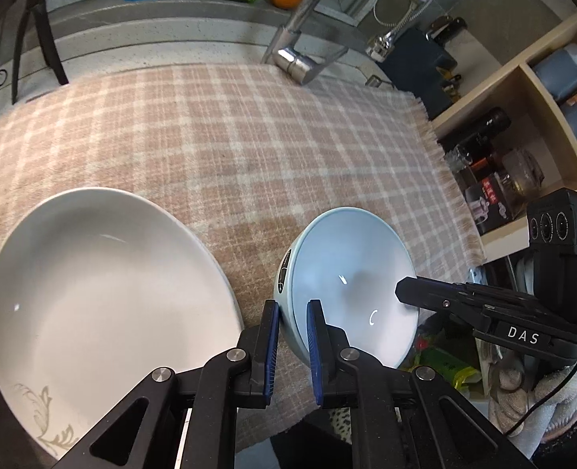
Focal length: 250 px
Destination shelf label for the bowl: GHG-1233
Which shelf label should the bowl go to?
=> GHG-1233
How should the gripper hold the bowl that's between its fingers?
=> Gently but firmly, by the rim.
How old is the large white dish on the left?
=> The photo can't show how old the dish is.
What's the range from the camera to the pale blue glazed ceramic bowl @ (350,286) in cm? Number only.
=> 16.9
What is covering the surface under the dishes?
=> A checked cloth in pinkish-beige and cream covers it.
